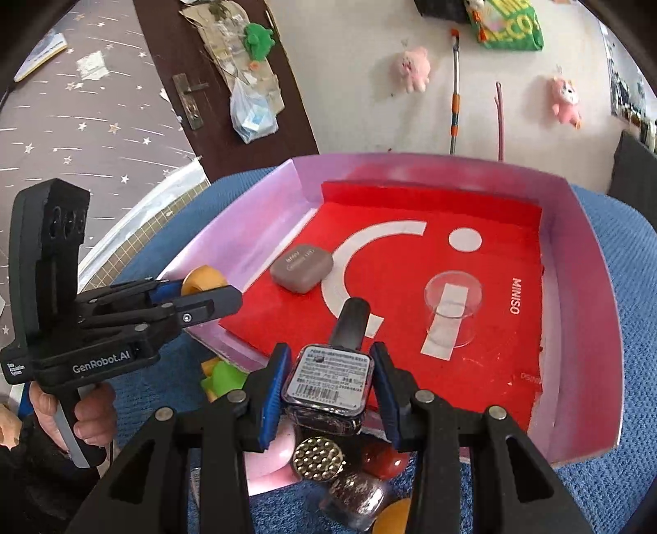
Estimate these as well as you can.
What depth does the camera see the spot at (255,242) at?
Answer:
11.0 inches from the camera.
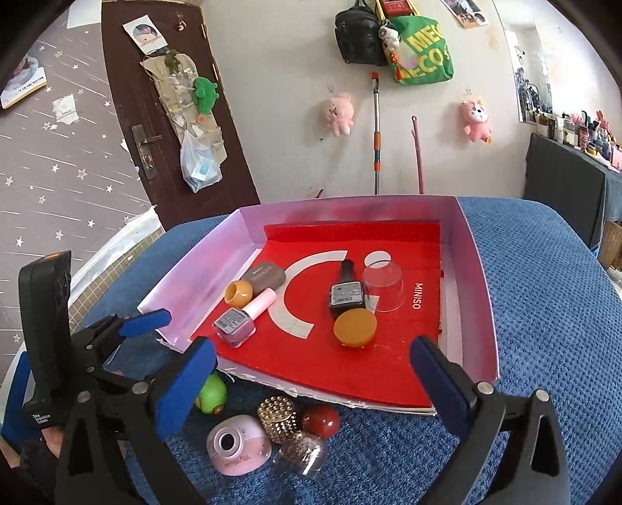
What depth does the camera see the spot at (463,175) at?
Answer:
43.1 inches from the camera.
